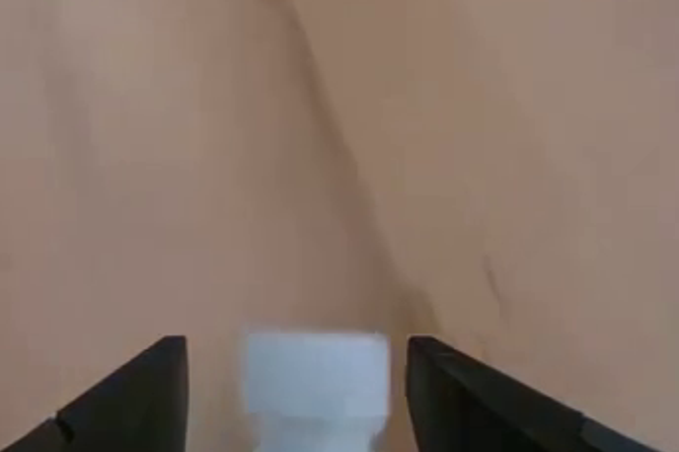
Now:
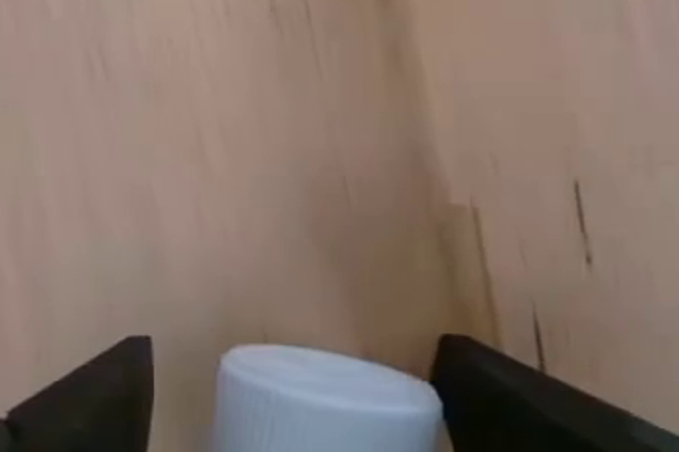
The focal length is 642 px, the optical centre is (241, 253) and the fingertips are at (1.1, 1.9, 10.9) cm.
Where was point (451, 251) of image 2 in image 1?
[410, 319]
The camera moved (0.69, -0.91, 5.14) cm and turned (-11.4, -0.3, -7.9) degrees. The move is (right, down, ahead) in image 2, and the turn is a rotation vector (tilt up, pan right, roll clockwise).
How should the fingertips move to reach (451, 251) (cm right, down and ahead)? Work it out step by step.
In image 1: (410, 319)
Lens distortion: small
Without the rotation = (410, 319) rotated by (11.4, 0.3, 7.9) degrees = (411, 214)
Shift in x = 411 - 451 = -40 px
Pixels from centre = 411 - 241 = 170 px
Depth = (focal length * move right - pixels from centre * move ahead) / shift = (642 * 0.69 - 170 * 5.14) / (-40) = (442.98 - 873.8) / (-40) = -430.82 / (-40) = 10.8 cm
Right of the camera = (x - centre x) * depth / focal length = (451 - 241) * 10.8 / 642 = 3.5 cm
Down from the camera = (y - centre y) * depth / focal length = (251 - 253) * 10.8 / 642 = 0.0 cm
Offset = (right, down, depth) - fingertips = (3.5, 0.0, 10.8) - (1.1, 1.9, 10.9) = (2.4, -1.9, -0.1) cm
Is that point where the fingertips would close? no
